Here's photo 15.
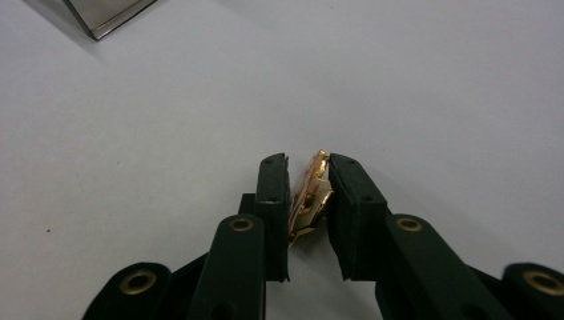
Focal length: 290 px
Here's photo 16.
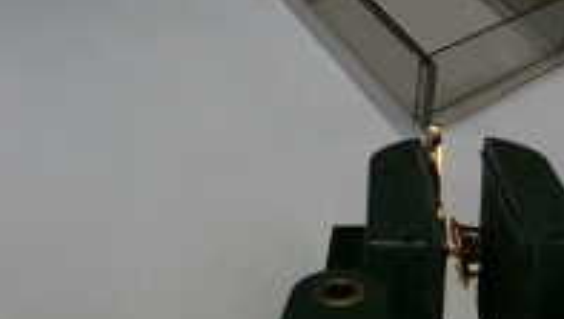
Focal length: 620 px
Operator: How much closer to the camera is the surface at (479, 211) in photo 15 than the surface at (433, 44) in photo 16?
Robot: 10.6 cm
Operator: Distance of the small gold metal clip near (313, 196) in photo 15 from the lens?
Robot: 8.6 cm
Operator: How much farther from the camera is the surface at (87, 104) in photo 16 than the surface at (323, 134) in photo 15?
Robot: 8.6 cm
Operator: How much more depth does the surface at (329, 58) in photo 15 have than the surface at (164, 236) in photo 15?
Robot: 4.4 cm
